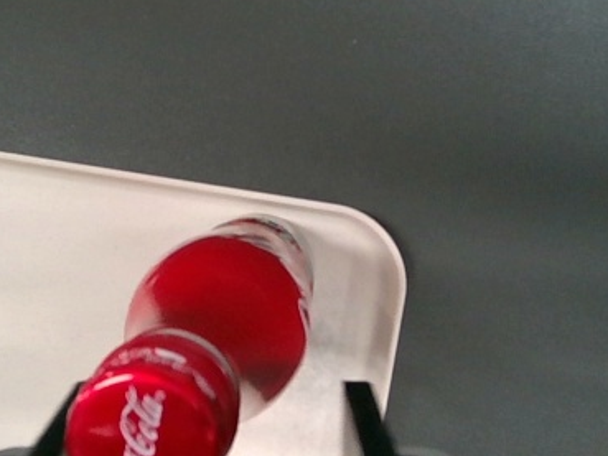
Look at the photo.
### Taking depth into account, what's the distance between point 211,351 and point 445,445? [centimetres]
18.6 centimetres.

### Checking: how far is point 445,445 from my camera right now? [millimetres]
279 millimetres.

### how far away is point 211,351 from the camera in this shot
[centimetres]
12.4 centimetres.

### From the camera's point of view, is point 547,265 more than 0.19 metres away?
Yes.

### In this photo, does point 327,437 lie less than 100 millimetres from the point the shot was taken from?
No.

